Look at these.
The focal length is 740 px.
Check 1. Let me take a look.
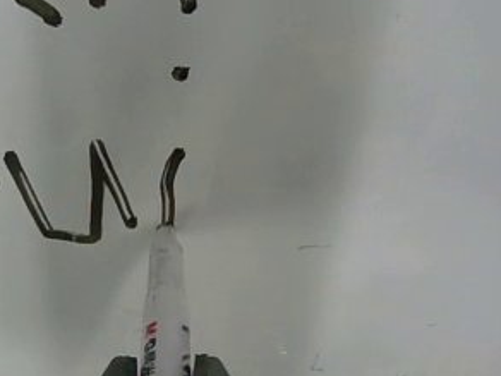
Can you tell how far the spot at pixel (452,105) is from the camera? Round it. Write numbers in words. eighteen centimetres
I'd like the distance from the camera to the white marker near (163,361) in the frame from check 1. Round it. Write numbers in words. thirteen centimetres
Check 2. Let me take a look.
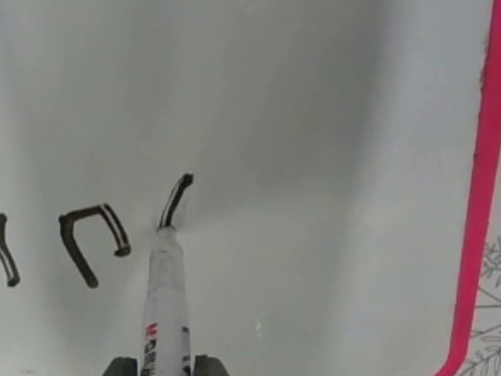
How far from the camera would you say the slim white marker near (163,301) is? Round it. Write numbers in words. fifteen centimetres
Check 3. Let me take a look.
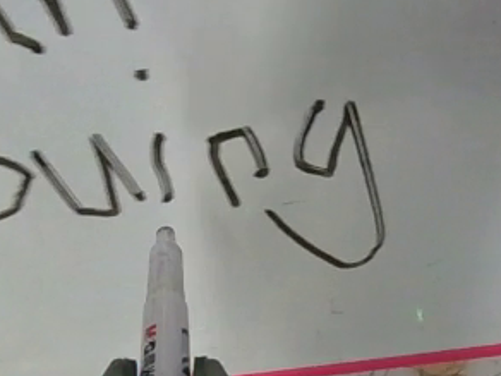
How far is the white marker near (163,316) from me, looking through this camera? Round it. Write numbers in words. fourteen centimetres
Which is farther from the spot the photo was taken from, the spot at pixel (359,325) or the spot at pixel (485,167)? the spot at pixel (359,325)
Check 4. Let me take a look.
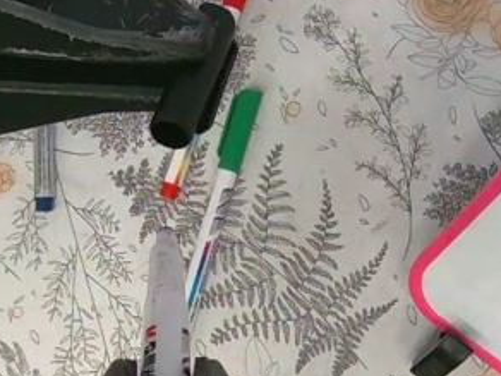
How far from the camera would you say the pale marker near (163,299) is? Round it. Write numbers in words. fifteen centimetres
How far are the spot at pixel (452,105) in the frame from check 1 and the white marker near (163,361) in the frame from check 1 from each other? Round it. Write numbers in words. nine centimetres
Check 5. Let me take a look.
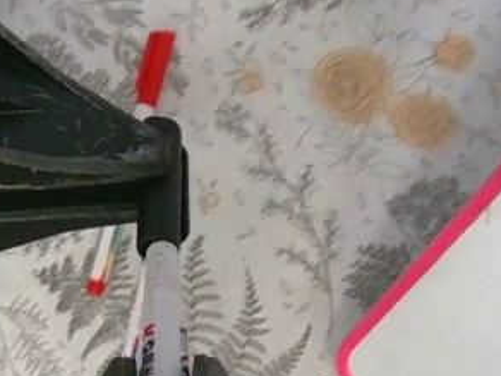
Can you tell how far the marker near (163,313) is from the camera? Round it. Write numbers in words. fourteen centimetres
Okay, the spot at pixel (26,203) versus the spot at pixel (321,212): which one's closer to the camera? the spot at pixel (26,203)
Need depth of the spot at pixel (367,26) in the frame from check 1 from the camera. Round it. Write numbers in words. sixteen centimetres
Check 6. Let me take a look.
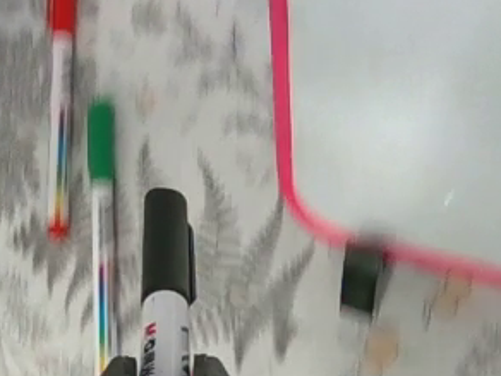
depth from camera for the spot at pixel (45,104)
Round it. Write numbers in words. thirty-eight centimetres
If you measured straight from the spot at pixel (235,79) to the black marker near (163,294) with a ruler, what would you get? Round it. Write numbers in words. twenty-one centimetres
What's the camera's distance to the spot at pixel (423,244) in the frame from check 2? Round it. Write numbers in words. twenty centimetres
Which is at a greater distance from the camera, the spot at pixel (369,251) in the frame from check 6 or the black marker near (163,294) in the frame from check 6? the spot at pixel (369,251) in the frame from check 6
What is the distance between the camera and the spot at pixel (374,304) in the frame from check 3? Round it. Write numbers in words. twenty-seven centimetres
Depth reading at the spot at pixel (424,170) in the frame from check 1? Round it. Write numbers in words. nineteen centimetres
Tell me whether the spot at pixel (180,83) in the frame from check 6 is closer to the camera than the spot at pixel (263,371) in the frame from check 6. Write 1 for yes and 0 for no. 0
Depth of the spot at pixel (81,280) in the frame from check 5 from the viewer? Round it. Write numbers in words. thirty-eight centimetres
